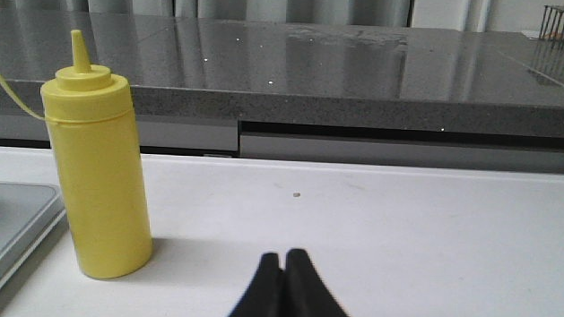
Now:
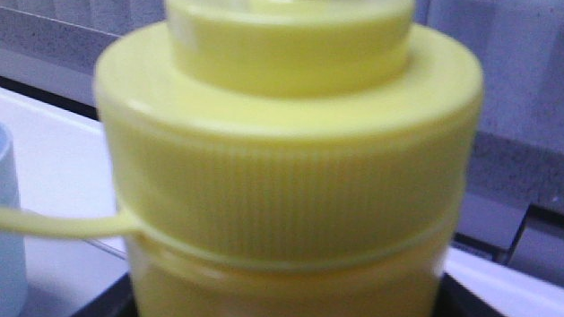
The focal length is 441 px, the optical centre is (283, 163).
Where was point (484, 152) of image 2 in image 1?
[205, 99]
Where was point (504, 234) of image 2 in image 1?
[233, 142]
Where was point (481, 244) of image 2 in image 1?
[224, 152]
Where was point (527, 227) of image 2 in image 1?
[241, 136]
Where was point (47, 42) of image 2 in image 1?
out of view
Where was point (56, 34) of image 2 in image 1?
out of view
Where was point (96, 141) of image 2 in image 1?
out of view
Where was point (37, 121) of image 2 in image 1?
out of view
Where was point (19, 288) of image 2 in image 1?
out of view
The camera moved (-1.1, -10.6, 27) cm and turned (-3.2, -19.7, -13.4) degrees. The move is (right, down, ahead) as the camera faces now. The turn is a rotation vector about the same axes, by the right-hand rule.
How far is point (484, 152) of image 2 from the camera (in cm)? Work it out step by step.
In image 1: (205, 99)
Lens distortion: small
With the camera's turn undone = (205, 99) rotated by (3.2, 19.7, 13.4) degrees = (377, 75)
Disparity in x = 377 - 484 = -107 px
Pixels from centre = 377 - 283 = 94 px
Depth = (focal length · move right - pixels from centre · move ahead) / disparity = (441 · (-1.1) - 94 · 27) / (-107) = (-485.1 - 2538) / (-107) = -3023.1 / (-107) = 28.3 cm
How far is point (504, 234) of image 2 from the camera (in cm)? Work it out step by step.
In image 1: (233, 142)
Lens distortion: small
With the camera's turn undone = (233, 142) rotated by (3.2, 19.7, 13.4) degrees = (395, 123)
Disparity in y = 123 - 234 = -111 px
Pixels from centre = 123 - 163 = -40 px
Depth = (focal length · move down - pixels from centre · move ahead) / disparity = (441 · (-10.6) - (-40) · 27) / (-111) = (-4674.6 - (-1080)) / (-111) = -3594.6 / (-111) = 32.4 cm
